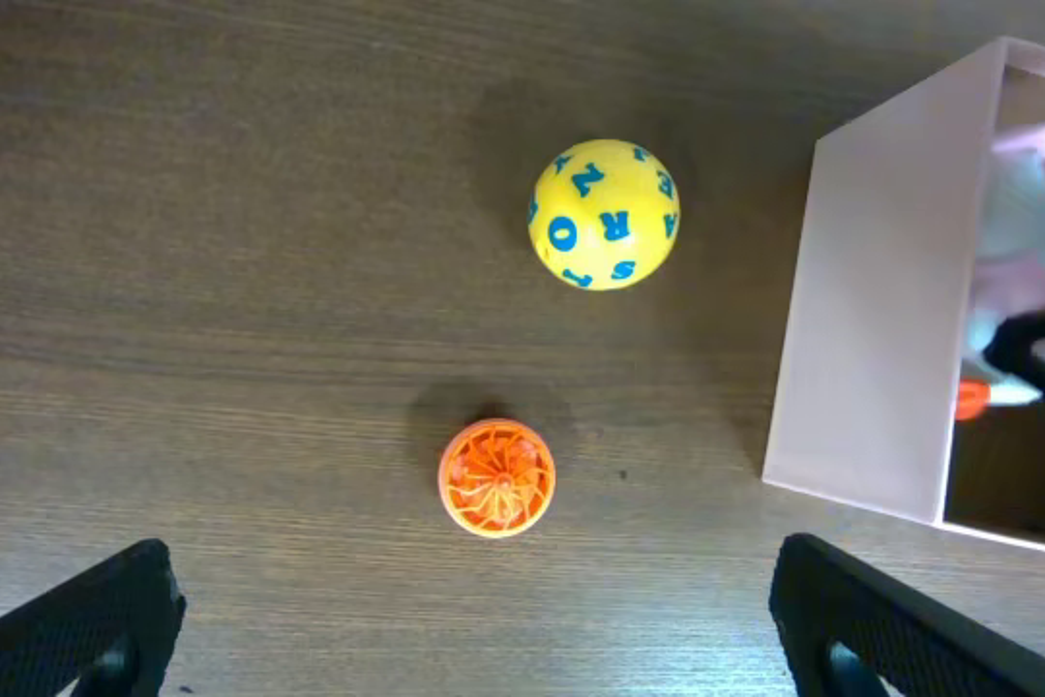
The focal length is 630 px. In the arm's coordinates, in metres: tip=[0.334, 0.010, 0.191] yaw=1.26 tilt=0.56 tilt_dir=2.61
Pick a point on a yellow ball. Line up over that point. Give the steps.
Yellow ball: pixel (602, 215)
Where the gripper would land: (420, 456)
Offset right in the picture ≈ 0.067 m
Offset up in the picture ≈ 0.101 m
Picture right, in the arm's axes = (cos(yaw), sin(yaw)) = (cos(1.26), sin(1.26)) = (0.306, 0.952)
Picture up, in the arm's axes = (-sin(yaw), cos(yaw)) = (-0.952, 0.306)
Move = offset right × picture right + offset up × picture up = 0.067 × (0.306, 0.952) + 0.101 × (-0.952, 0.306) = (-0.076, 0.095) m
New position = tip + move = (0.334, 0.010) + (-0.076, 0.095) = (0.258, 0.105) m
Distance to move = √((-0.076)² + 0.095²) = 0.122 m
Lined up to begin with (within 0.02 m)? 0.122 ≥ 0.02, so no
